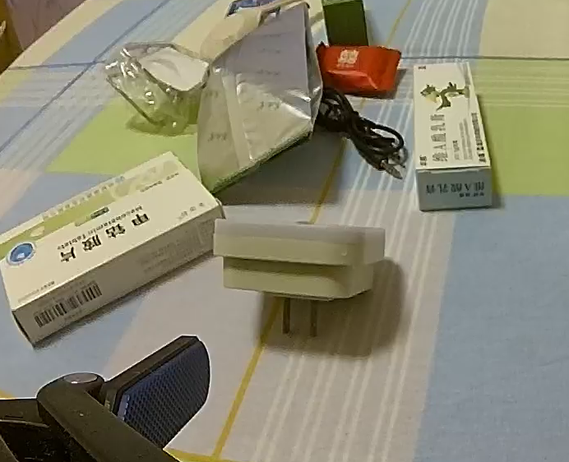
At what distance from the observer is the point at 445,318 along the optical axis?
0.265m

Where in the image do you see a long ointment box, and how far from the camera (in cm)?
[452,135], 32.5 cm

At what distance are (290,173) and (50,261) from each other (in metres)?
0.150

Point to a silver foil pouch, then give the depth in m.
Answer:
[256,97], 0.354 m

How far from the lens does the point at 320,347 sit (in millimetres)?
266

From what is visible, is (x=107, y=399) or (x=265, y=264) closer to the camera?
(x=107, y=399)

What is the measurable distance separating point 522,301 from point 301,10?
28.5cm

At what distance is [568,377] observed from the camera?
0.227 meters

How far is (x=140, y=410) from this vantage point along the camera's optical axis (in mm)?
103

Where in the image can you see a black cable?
(363, 131)

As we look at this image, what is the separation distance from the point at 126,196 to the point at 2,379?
12.1cm

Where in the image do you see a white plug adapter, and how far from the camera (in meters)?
(299, 255), 0.237 meters

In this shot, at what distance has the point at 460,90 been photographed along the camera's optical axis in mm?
361

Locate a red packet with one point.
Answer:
(359, 63)

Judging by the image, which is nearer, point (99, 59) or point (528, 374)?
point (528, 374)

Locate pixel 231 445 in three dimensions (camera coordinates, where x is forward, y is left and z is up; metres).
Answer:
(0.237, 0.023, -0.086)

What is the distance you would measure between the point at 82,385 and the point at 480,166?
0.816ft

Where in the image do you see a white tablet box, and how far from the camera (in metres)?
(103, 244), 0.308 metres

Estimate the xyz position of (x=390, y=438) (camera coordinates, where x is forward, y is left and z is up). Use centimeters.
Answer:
(22.5, -3.8, -8.0)

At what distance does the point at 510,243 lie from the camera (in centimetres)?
29.1

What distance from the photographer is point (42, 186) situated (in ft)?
1.362

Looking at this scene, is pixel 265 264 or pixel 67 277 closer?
pixel 265 264

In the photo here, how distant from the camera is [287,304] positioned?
280 mm
